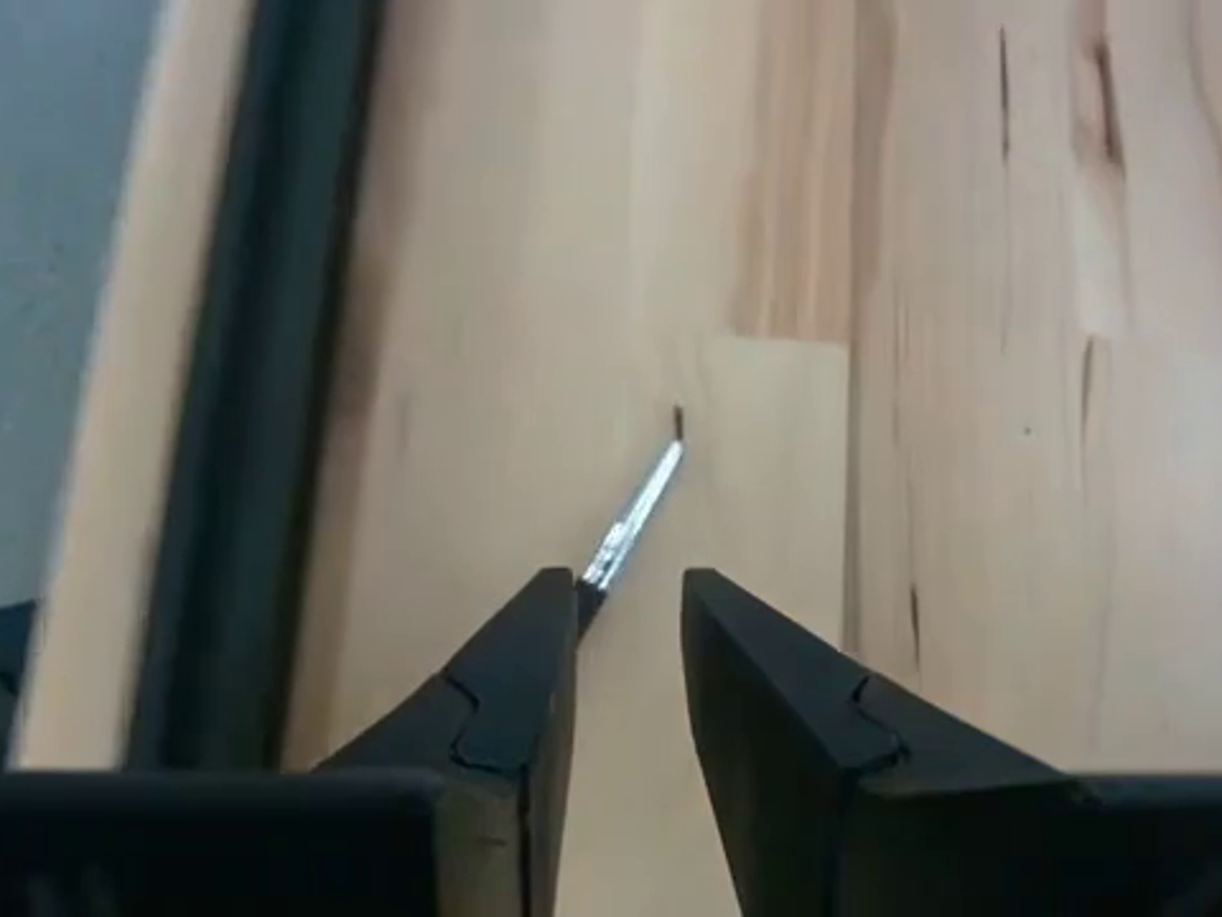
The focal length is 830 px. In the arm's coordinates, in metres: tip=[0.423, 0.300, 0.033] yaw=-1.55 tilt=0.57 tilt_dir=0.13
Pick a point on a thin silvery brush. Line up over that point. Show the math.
Thin silvery brush: at (630, 520)
Spot straight below the gripper: (631, 619)
Gap right in the image ≈ 0.000 m
Gap up in the image ≈ 0.017 m
Image right, in the arm's axes = (cos(yaw), sin(yaw)) = (cos(-1.55), sin(-1.55)) = (0.021, -1.000)
Image up, in the arm's axes = (-sin(yaw), cos(yaw)) = (1.000, 0.021)
Move = gap right * image right + gap up * image up = 0.000 * (0.021, -1.000) + 0.017 * (1.000, 0.021) = (0.017, 0.000) m
New position = tip + move = (0.423, 0.300) + (0.017, 0.000) = (0.440, 0.300) m
Length of the move = sqrt(0.017^2 + 0.000^2) = 0.017 m
Lined up to begin with (within 0.02 m)? 0.017 < 0.02, so yes
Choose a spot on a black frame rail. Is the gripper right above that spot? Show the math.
Black frame rail: at (260, 383)
Spot straight below the gripper: (631, 619)
Gap right in the image ≈ -0.061 m
Gap up in the image ≈ 0.038 m
Image right, in the arm's axes = (cos(yaw), sin(yaw)) = (cos(-1.55), sin(-1.55)) = (0.021, -1.000)
Image up, in the arm's axes = (-sin(yaw), cos(yaw)) = (1.000, 0.021)
Move = gap right * image right + gap up * image up = -0.061 * (0.021, -1.000) + 0.038 * (1.000, 0.021) = (0.037, 0.062) m
New position = tip + move = (0.423, 0.300) + (0.037, 0.062) = (0.460, 0.362) m
Length of the move = sqrt(0.037^2 + 0.062^2) = 0.072 m
Lined up (within 0.02 m)? 0.072 >= 0.02, so no
